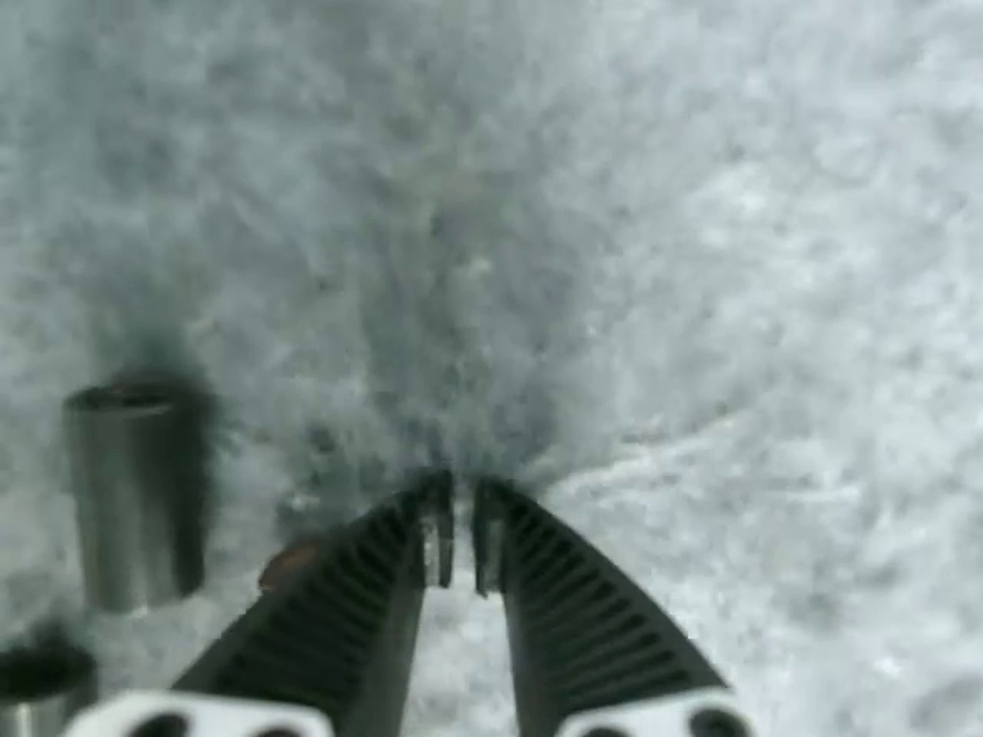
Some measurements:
What distance separates the sleeve @ (x=135, y=492) from the camera?

10.9 cm

How long is the sleeve @ (x=135, y=492)?

3.8 cm

